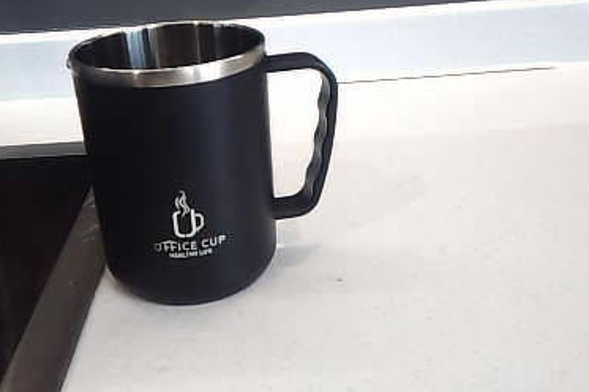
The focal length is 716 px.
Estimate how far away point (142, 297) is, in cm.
33.0
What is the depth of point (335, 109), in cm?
33.3
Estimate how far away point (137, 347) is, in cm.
29.8
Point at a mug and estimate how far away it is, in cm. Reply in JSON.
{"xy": [179, 163], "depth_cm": 29.0}
